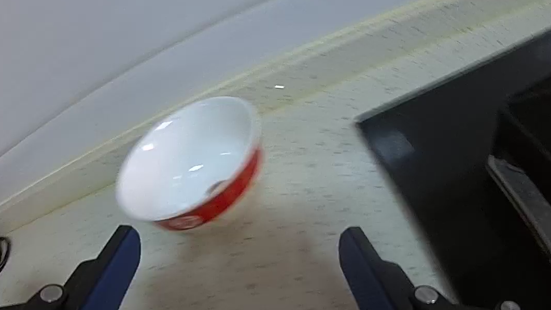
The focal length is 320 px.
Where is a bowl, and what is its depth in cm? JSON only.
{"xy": [193, 166], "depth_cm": 25.6}
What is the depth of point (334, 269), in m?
0.179
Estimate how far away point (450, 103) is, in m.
0.214
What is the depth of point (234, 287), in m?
0.198
